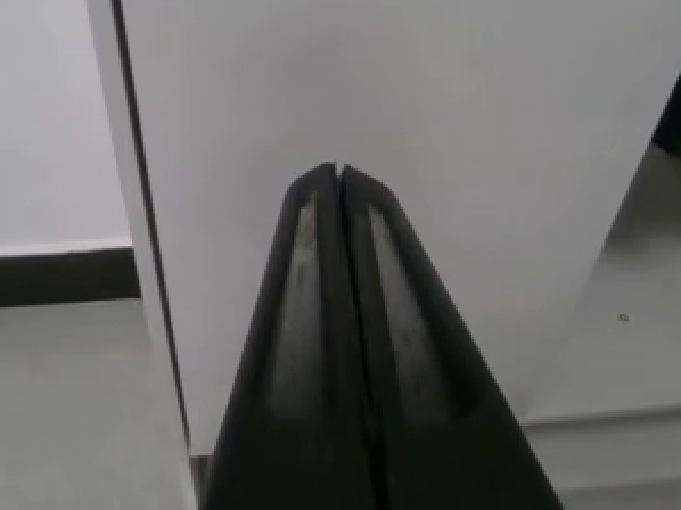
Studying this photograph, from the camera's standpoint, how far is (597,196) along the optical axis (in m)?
0.367

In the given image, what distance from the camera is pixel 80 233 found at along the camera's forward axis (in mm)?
684

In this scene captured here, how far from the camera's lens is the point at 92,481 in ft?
2.048

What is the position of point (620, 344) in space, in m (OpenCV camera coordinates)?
(0.211, 0.068, 0.591)

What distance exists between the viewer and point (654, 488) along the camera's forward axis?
0.669m

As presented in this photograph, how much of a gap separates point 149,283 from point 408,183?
0.416 feet

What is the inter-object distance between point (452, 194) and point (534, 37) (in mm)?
81

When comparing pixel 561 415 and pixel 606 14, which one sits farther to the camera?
pixel 561 415

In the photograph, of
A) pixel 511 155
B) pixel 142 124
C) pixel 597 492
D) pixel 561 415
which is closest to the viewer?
pixel 142 124

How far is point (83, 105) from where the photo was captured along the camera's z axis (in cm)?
58.5

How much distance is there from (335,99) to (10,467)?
0.501 meters

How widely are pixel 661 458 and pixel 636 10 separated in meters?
0.480

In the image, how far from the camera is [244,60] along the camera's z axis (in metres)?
0.267

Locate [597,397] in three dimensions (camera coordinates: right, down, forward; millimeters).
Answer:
(184, 102, 562)

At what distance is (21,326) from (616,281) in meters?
0.545

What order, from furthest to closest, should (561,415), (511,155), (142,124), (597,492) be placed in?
(597,492), (561,415), (511,155), (142,124)

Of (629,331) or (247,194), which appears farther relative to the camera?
(629,331)

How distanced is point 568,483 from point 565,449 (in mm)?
28

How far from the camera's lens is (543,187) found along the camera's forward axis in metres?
0.355

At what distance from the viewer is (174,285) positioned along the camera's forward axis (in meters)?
0.348

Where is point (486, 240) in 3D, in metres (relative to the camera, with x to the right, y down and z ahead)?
(0.070, -0.008, 0.375)

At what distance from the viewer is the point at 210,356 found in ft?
1.299

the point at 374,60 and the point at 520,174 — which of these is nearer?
the point at 374,60
